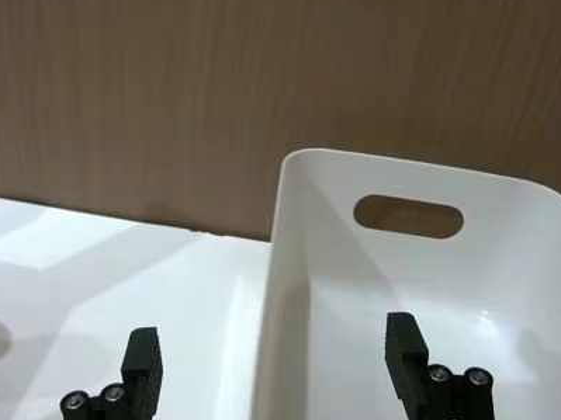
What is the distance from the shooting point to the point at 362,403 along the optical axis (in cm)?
36.3

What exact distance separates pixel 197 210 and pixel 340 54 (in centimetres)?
18.0

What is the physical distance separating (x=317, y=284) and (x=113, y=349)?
0.159m

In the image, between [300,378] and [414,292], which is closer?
[300,378]

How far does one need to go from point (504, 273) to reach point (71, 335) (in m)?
0.309

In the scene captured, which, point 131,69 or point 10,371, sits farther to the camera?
point 131,69

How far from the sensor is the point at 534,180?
422 mm

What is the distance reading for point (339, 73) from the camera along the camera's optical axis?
386 mm

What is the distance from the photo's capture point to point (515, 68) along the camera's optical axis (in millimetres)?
373

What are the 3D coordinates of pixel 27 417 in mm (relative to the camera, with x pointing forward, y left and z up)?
(315, 143, -117)

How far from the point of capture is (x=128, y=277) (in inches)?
16.47

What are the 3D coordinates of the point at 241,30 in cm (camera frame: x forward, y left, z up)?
(37.4, 2.7, 12.5)

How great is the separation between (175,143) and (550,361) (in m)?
0.303

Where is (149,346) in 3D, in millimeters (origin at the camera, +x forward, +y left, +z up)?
(153, 36, -37)

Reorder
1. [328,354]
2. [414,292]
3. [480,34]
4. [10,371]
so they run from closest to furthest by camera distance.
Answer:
[10,371] → [480,34] → [328,354] → [414,292]

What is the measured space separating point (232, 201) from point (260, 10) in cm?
16.2

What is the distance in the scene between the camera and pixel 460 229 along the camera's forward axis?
1.348 ft

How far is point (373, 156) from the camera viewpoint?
38.3 centimetres

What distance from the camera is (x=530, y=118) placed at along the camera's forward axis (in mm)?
394

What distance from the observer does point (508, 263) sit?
413 mm

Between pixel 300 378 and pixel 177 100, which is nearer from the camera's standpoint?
pixel 300 378

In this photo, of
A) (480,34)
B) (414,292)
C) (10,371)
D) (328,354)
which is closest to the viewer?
(10,371)

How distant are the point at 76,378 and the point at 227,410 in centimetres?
9.4
